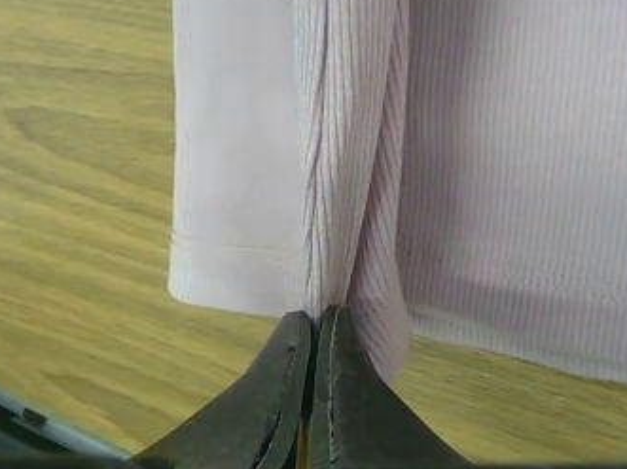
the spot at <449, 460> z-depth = 0.080 meters
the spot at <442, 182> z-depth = 0.167 meters
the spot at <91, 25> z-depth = 0.210 meters
